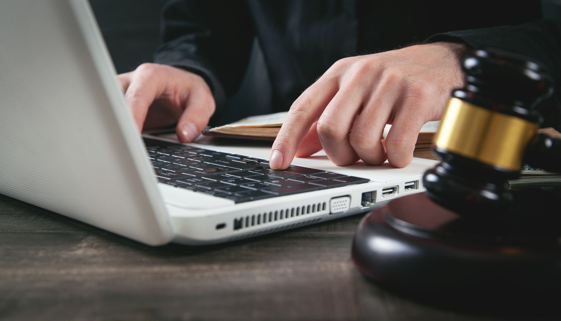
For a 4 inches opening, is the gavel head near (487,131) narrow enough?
Yes
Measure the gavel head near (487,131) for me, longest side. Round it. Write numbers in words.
Three inches
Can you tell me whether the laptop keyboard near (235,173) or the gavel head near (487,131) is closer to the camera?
The gavel head
